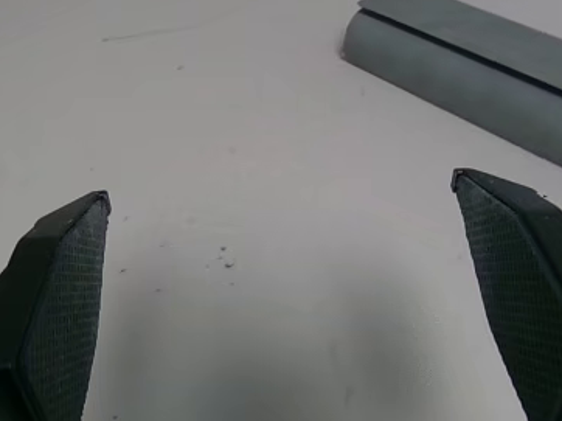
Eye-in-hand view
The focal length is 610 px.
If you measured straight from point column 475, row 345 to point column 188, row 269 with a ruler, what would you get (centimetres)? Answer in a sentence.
Taking depth into account, point column 475, row 345 and point column 188, row 269 are 10.2 cm apart.
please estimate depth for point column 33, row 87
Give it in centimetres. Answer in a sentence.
The depth of point column 33, row 87 is 31.0 cm.
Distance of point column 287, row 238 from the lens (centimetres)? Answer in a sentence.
In camera coordinates, point column 287, row 238 has a depth of 23.9 cm.
